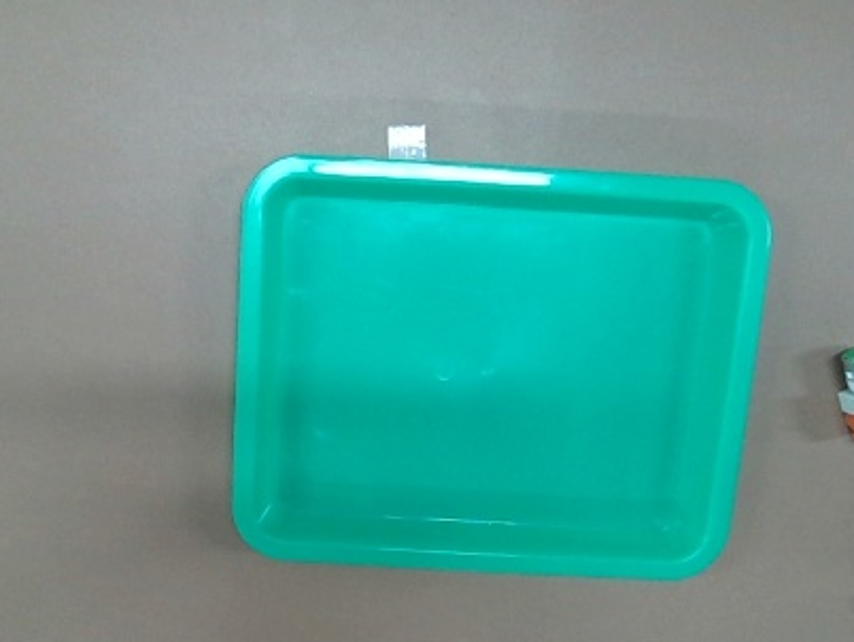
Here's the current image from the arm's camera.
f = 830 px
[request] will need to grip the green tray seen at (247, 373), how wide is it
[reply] roughly 33.4 centimeters
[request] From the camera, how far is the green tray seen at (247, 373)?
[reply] roughly 53.2 centimeters
